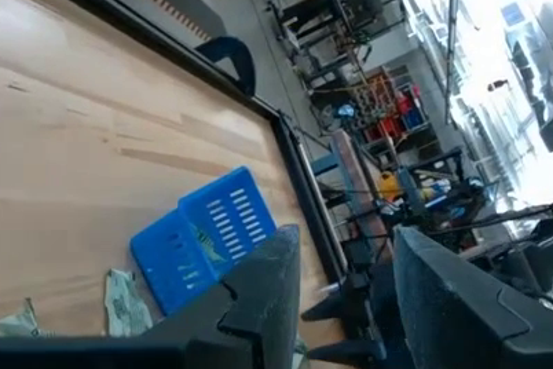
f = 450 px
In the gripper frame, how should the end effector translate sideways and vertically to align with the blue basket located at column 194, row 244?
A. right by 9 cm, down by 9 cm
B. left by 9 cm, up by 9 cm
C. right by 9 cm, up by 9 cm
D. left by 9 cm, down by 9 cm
D
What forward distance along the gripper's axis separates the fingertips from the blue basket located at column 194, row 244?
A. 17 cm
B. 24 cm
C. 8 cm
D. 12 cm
A
